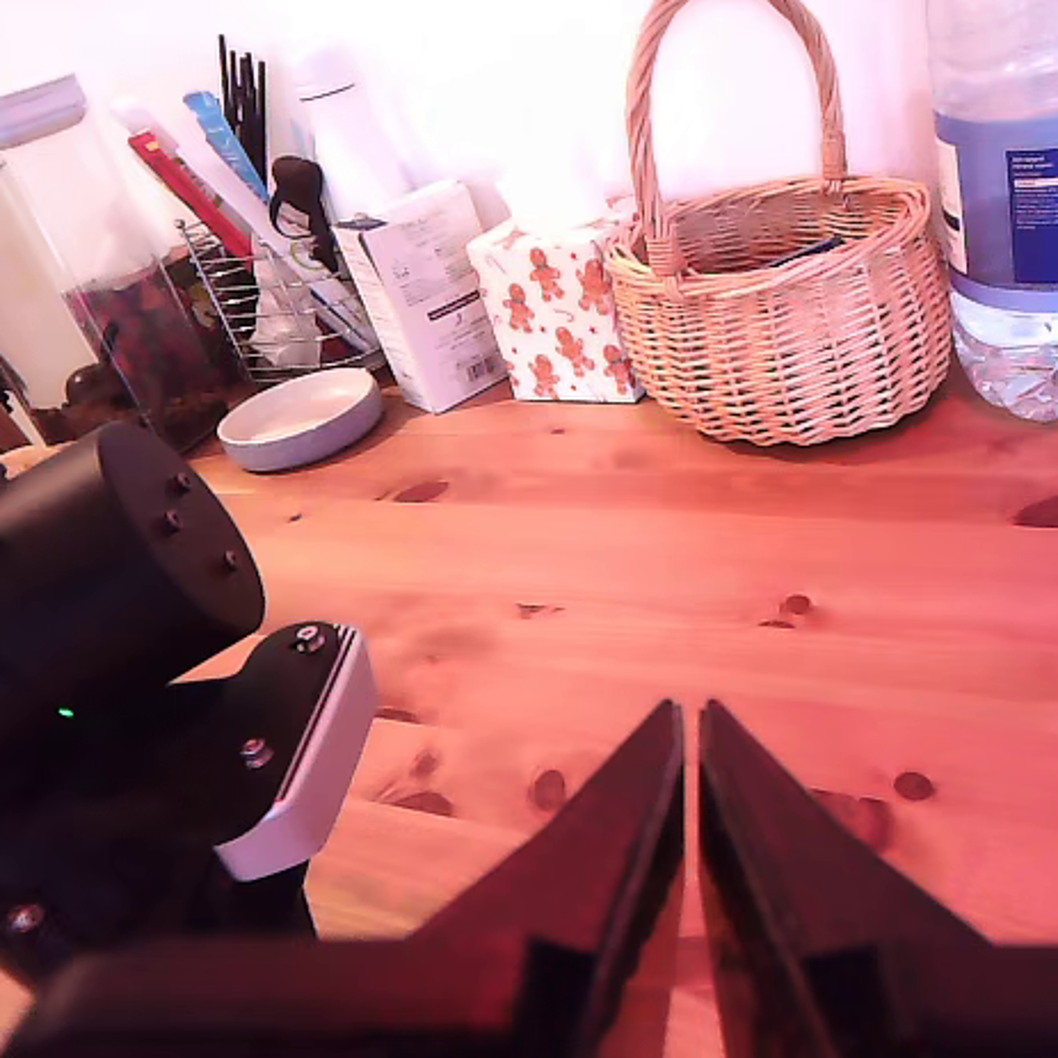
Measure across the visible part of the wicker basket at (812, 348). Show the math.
Real size ≈ 17.6 cm
Edges: (624, 230), (891, 178)
Size in the image = sqrt((891 - 624)^2 + (230 - 178)^2) = 272 px
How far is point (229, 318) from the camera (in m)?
0.91
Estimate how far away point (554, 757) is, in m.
0.46
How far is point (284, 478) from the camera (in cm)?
78.3
